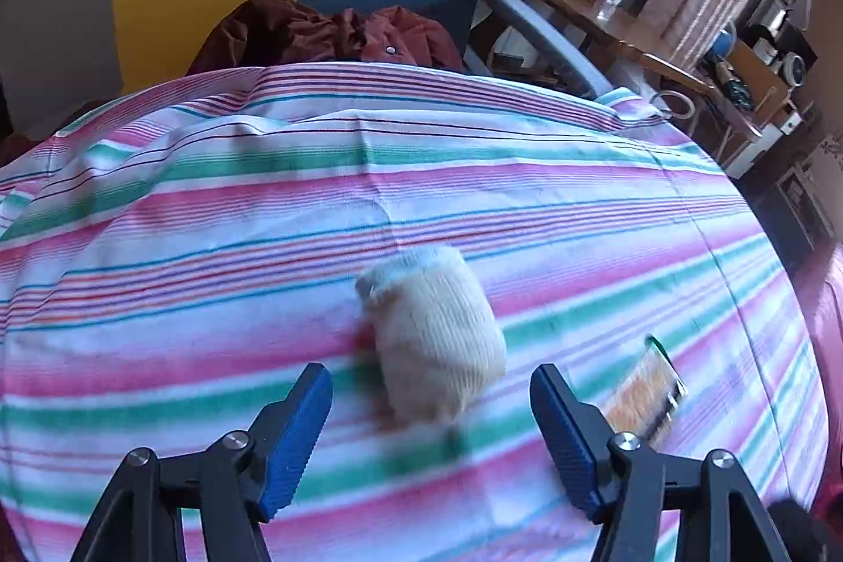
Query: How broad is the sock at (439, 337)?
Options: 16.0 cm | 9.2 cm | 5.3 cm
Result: 5.3 cm
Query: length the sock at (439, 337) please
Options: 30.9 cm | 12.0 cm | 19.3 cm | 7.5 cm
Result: 7.5 cm
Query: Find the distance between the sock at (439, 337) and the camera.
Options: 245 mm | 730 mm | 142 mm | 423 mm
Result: 142 mm
